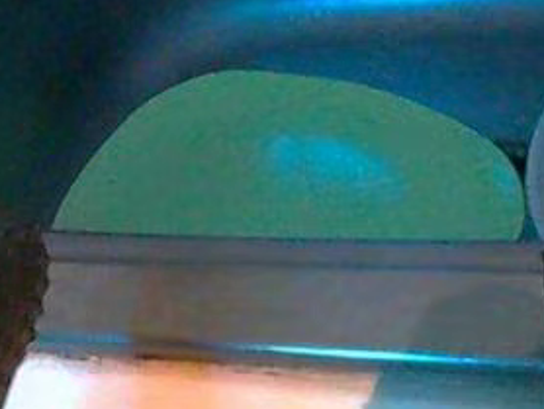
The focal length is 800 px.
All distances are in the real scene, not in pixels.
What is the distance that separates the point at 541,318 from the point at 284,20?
0.376m

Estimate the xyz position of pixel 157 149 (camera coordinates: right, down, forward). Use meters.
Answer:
(-0.061, -0.030, 0.411)

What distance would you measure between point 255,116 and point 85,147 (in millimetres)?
92

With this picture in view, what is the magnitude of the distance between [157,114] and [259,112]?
0.058 m

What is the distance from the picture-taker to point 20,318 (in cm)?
9.3

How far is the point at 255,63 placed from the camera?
0.450 meters

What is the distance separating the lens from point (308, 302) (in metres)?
0.121

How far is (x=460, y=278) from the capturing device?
4.61 inches

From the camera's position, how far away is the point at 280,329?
11.8cm

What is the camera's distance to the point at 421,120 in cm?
39.0

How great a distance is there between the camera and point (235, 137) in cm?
40.6

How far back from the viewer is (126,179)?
0.400 meters

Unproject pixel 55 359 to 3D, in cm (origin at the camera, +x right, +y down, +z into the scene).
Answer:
(-3.6, 2.6, 13.0)

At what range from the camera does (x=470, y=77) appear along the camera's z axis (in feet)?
1.351

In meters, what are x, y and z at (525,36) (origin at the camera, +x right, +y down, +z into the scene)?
(0.135, -0.090, 0.419)

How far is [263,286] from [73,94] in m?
0.320

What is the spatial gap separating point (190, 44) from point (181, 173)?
102mm
